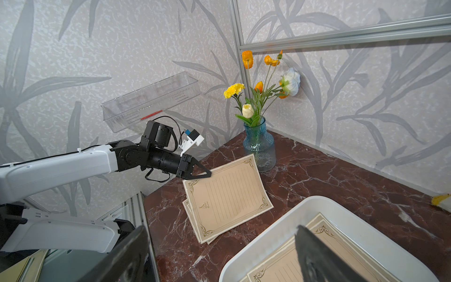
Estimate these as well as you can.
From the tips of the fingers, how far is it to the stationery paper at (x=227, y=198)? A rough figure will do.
45 cm.
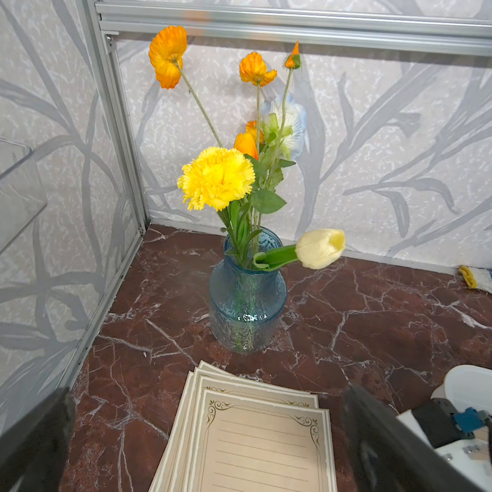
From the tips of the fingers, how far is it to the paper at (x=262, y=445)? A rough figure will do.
38 cm.
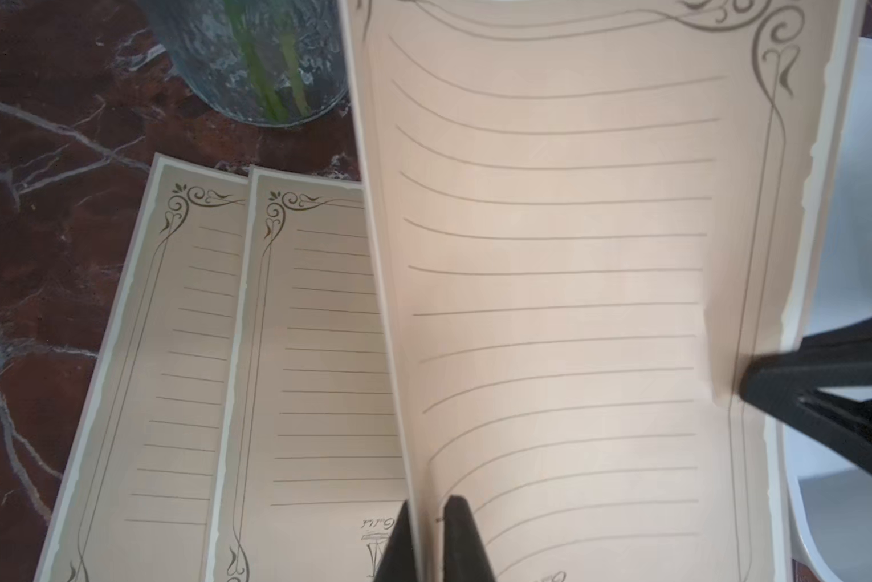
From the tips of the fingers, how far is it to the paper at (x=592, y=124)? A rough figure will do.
12 cm.
